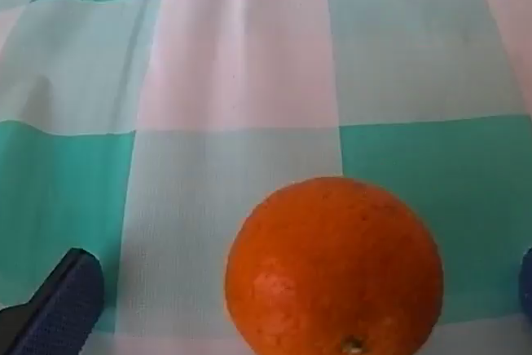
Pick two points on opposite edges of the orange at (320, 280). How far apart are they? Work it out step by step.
Physical span ≈ 4.4 cm
Edge pixels: (223, 280), (443, 280)
Span in pixels = 443 − 223 = 220 px
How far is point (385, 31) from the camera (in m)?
0.16
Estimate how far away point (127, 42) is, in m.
0.16
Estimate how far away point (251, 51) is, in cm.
15.3
